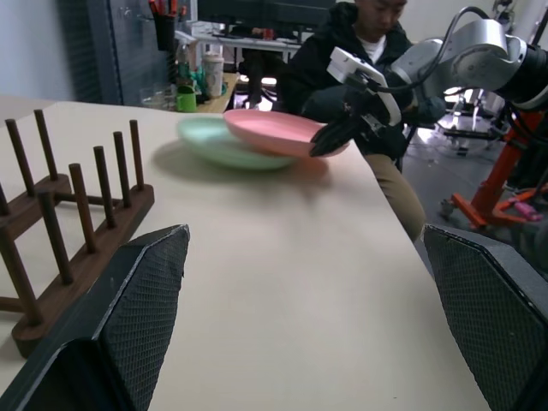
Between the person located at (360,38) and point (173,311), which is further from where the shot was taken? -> The person located at (360,38).
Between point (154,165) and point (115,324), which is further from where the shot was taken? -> Point (154,165).
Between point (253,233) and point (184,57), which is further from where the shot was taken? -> Point (184,57).
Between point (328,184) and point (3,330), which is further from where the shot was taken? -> Point (328,184).
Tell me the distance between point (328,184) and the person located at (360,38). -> 0.803 m.
